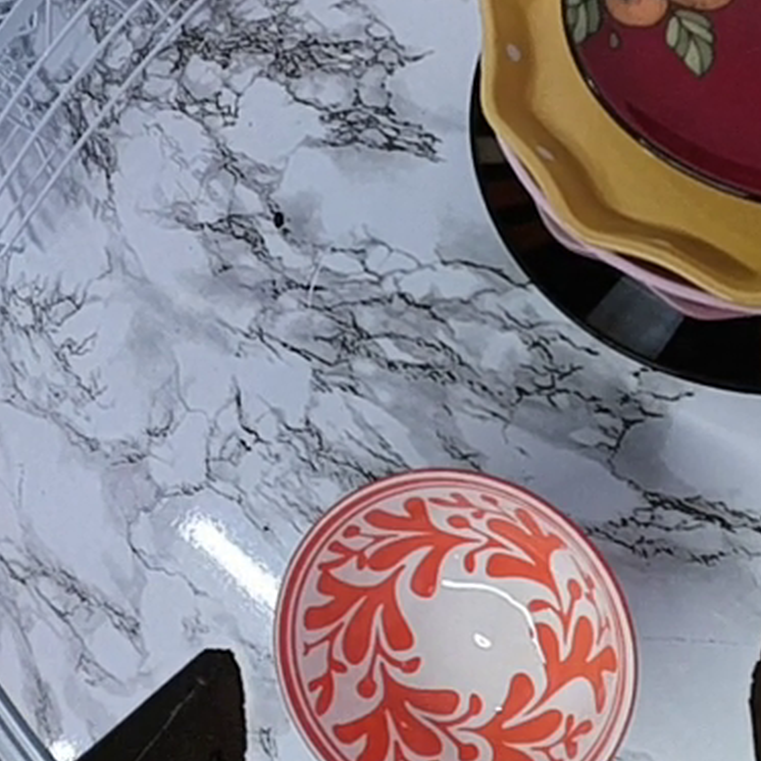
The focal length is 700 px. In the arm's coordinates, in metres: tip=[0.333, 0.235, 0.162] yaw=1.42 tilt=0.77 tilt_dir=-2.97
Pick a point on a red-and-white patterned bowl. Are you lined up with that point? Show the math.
Red-and-white patterned bowl: at (453, 633)
Spot straight below the gripper: (599, 600)
Error right in the image ≈ -0.057 m
Error up in the image ≈ -0.018 m
Image right, in the arm's axes = (cos(yaw), sin(yaw)) = (cos(1.42), sin(1.42)) = (0.150, 0.989)
Image up, in the arm's axes = (-sin(yaw), cos(yaw)) = (-0.989, 0.150)
Move = error right * image right + error up * image up = -0.057 * (0.150, 0.989) + (-0.018) * (-0.989, 0.150) = (0.009, -0.059) m
Target = tip + move = (0.333, 0.235) + (0.009, -0.059) = (0.342, 0.176) m
Length of the move = sqrt(0.009^2 + (-0.059)^2) = 0.060 m
Lined up (within 0.02 m)? 0.060 >= 0.02, so no
